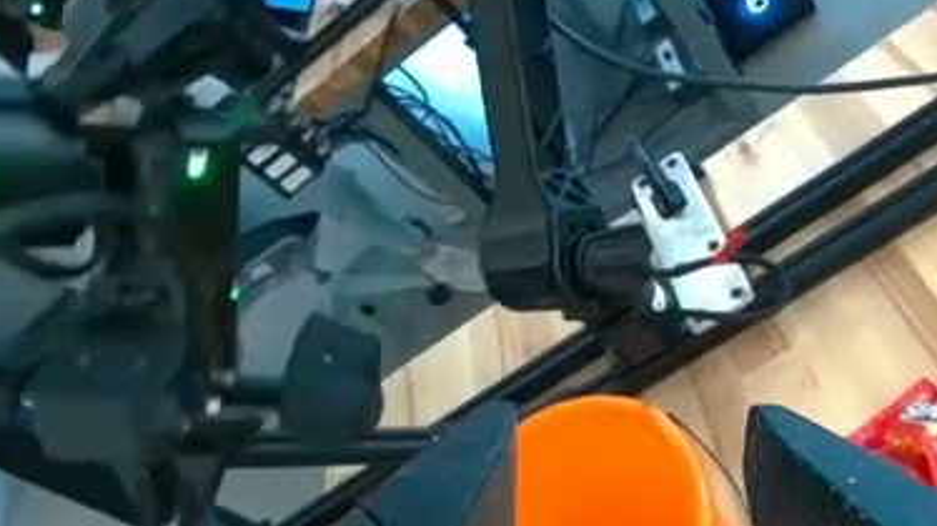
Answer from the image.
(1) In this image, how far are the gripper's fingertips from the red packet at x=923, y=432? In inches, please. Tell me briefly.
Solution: 14.2 inches, roughly.
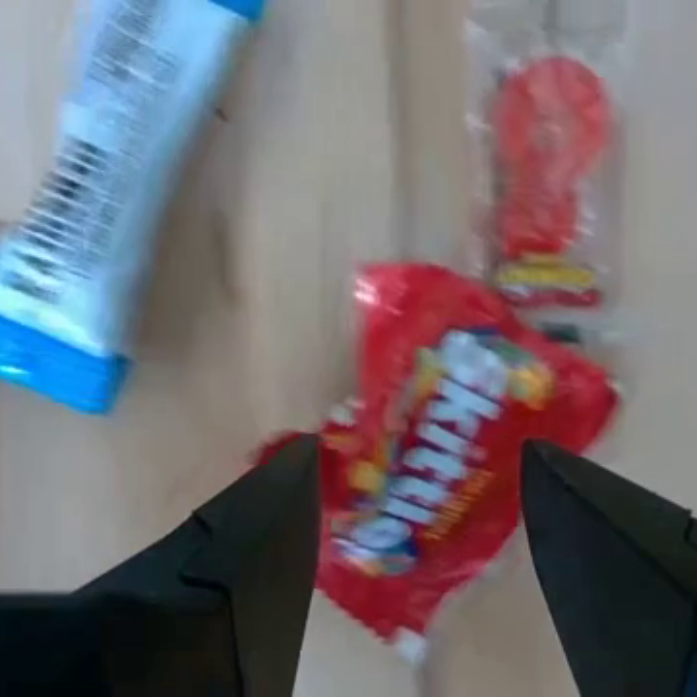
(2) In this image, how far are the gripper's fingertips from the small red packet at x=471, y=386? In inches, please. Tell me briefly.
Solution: 1.0 inches, roughly.
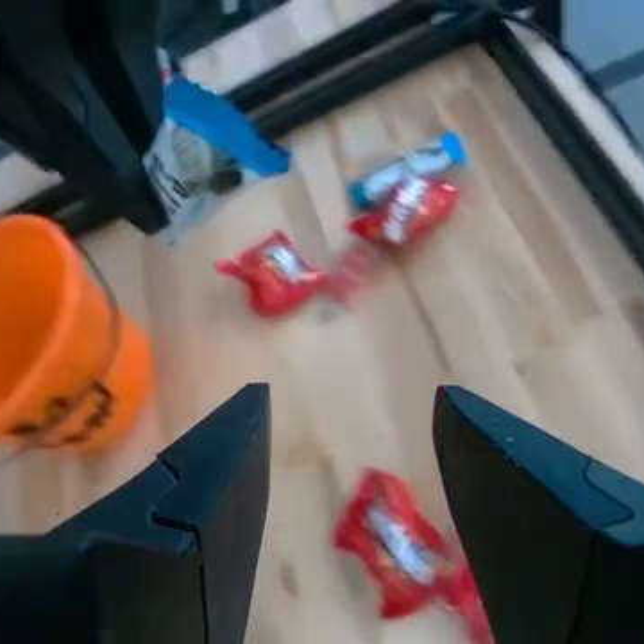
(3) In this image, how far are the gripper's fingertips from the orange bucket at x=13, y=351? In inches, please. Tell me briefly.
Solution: 17.2 inches, roughly.
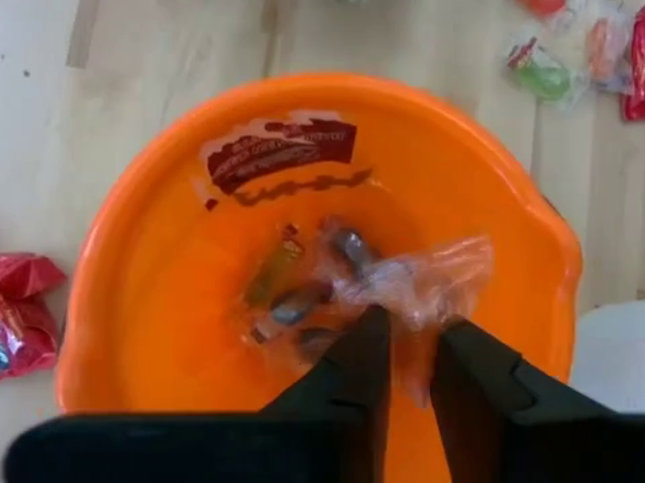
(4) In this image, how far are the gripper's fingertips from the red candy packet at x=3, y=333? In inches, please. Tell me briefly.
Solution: 8.9 inches, roughly.
